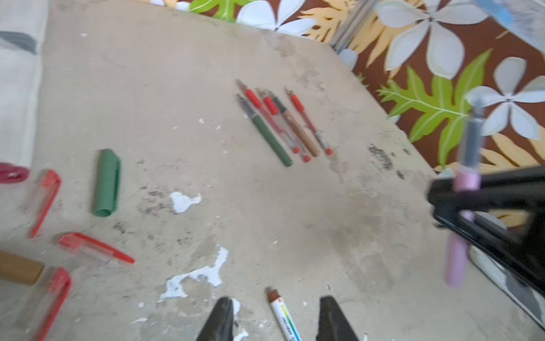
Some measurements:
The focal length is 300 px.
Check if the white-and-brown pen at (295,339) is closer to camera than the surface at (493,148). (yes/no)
Yes.
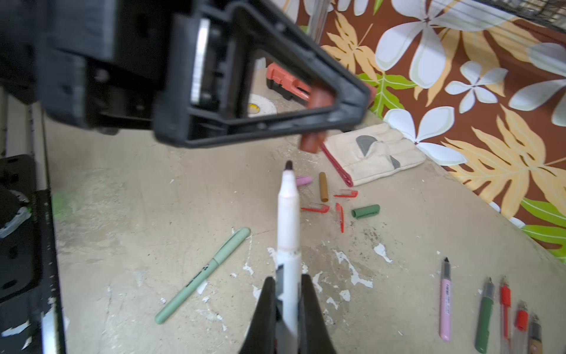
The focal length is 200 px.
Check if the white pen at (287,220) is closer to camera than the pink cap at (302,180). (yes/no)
Yes.
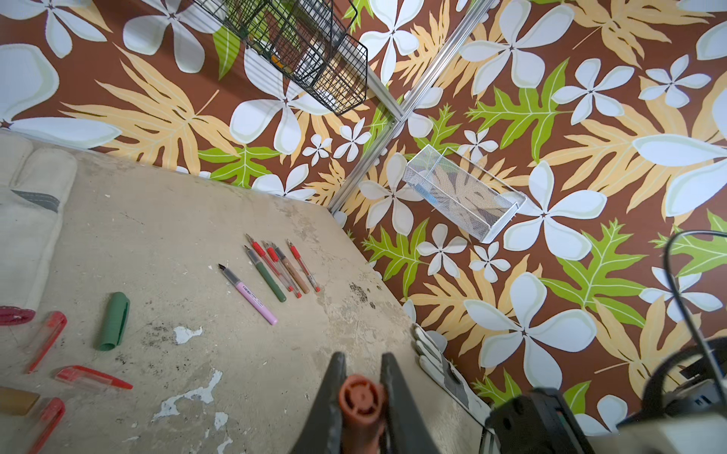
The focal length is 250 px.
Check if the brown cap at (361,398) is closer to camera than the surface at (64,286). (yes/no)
Yes.
